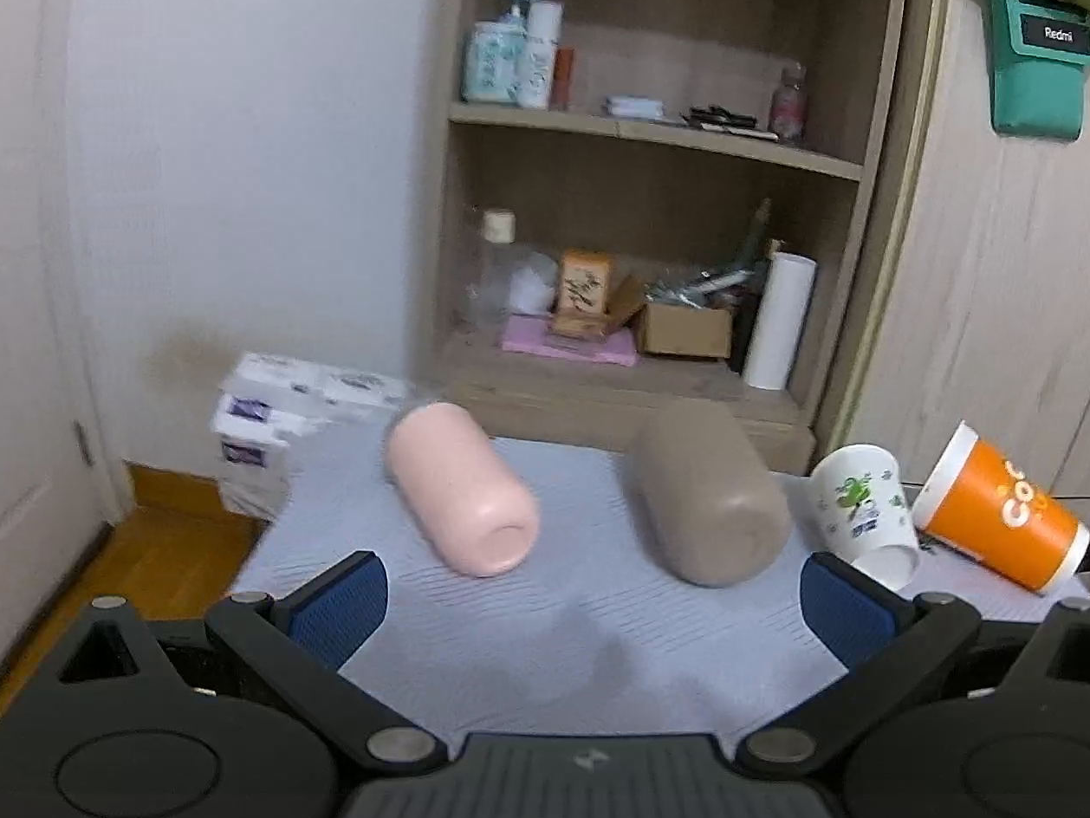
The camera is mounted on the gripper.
The pink bottle located at <470, 503> measures 2 inches across.
The orange paper cup located at <976, 503> lies at roughly 15 inches from the camera.
Measured point to point, the pink bottle located at <470, 503> and the orange paper cup located at <976, 503> are 13 inches apart.
The pink bottle located at <470, 503> lies at roughly 13 inches from the camera.
